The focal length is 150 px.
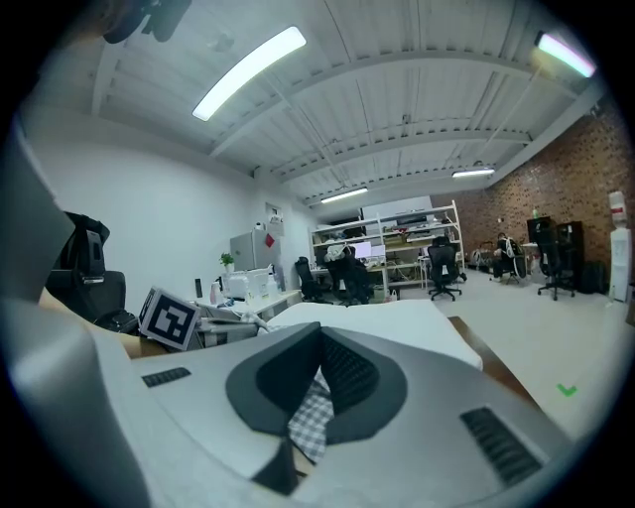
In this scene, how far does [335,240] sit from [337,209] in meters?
1.065

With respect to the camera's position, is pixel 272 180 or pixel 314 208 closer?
pixel 272 180

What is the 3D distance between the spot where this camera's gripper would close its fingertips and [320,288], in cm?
284.2

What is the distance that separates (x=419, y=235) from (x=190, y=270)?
4.486 metres

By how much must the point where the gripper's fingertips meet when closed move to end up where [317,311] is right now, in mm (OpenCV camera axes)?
(-5, 184, 491)

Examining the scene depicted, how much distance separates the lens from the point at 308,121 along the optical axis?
1.606 m

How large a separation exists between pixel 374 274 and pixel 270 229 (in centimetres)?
255.4

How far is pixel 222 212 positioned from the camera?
1.882 m

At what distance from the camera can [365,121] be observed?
1662 mm

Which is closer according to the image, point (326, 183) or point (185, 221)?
point (185, 221)

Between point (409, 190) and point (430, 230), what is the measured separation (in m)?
1.260

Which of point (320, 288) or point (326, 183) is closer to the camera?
point (320, 288)

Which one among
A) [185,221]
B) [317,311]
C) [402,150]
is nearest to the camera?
[317,311]

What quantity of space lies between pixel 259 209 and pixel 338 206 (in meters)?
2.731

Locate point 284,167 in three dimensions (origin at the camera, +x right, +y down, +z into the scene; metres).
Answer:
(-0.700, -1.718, 2.639)

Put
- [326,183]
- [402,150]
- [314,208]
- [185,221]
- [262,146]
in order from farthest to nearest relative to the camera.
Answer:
[314,208], [326,183], [402,150], [262,146], [185,221]

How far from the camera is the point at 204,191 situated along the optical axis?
1.626 m

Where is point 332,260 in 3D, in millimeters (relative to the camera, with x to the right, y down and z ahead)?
(195, 90, 2214)

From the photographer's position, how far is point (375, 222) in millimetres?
3808

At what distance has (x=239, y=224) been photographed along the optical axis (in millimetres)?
2148

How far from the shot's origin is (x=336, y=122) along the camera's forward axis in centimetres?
168.3

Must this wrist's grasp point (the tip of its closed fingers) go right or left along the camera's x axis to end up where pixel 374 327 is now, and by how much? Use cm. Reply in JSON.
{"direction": "right", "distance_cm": 17.3}

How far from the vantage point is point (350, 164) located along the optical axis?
2.795 meters

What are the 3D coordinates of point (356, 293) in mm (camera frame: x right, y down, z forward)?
(562, 593, 2197)

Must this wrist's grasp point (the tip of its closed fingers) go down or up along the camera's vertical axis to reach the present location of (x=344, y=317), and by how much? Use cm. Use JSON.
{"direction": "down", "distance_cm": 17.6}

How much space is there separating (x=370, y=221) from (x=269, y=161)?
2734 mm

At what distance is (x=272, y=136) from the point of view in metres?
1.805
